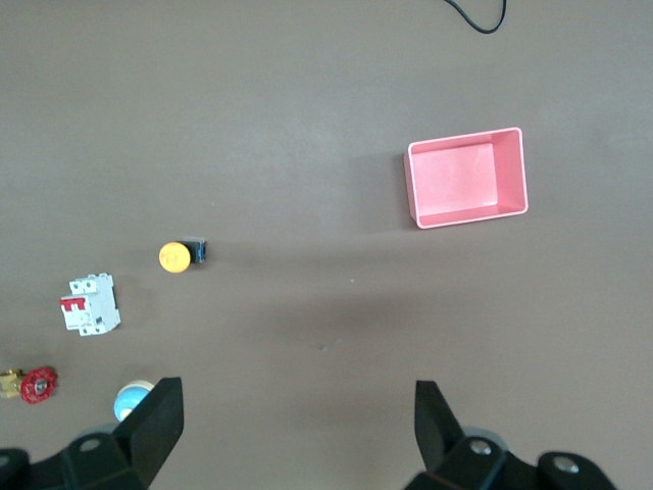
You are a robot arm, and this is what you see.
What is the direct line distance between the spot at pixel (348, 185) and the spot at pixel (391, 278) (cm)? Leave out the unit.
15.0
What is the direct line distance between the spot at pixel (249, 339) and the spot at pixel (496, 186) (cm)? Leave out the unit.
42.6
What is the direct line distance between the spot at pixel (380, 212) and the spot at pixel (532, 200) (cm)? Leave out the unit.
22.3
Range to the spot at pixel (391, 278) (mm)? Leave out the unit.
584
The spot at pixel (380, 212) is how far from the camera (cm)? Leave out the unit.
57.1
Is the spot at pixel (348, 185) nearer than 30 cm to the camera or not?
no
